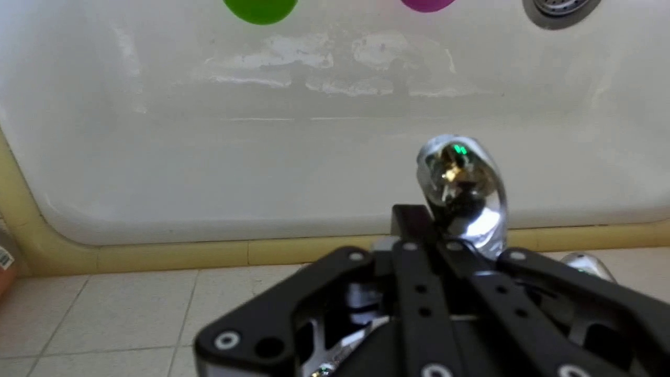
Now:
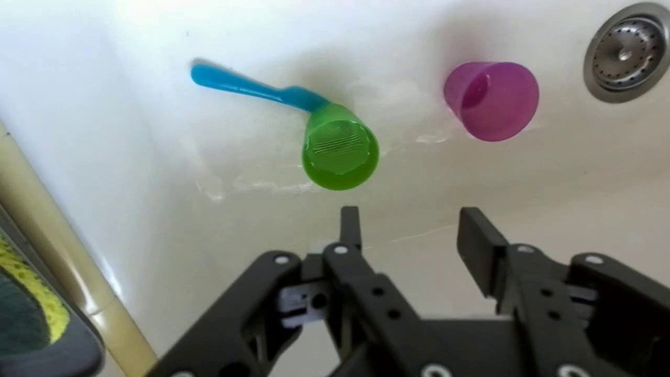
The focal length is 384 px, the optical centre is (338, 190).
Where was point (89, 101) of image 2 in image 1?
out of view
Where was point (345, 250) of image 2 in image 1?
on the gripper
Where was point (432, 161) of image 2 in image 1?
[362, 42]
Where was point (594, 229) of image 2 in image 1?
[497, 149]
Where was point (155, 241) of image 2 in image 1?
[36, 29]
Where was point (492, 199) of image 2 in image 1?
[412, 101]
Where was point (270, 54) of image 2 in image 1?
out of view
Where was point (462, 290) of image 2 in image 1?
[362, 174]
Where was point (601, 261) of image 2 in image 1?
on the gripper
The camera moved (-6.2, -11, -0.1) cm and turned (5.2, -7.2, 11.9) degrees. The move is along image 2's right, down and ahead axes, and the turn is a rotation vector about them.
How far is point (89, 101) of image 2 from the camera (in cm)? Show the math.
In image 1: out of view, so can't triangulate
Depth ≈ 33.0 cm
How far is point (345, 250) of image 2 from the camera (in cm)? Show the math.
In image 1: it moves with the camera, so can't triangulate
Depth ≈ 12.5 cm
